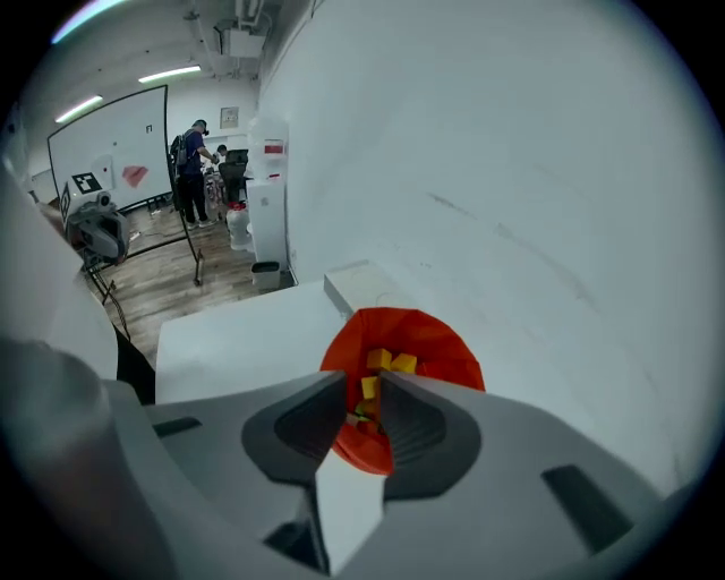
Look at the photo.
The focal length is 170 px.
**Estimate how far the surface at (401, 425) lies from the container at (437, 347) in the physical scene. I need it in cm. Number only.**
14.6

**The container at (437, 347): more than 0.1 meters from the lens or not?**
Yep.

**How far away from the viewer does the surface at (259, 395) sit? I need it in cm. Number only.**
6.5

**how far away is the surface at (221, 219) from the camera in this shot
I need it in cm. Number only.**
208.2

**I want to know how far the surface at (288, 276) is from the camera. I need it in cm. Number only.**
148.2

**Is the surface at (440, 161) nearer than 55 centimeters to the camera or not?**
Yep.

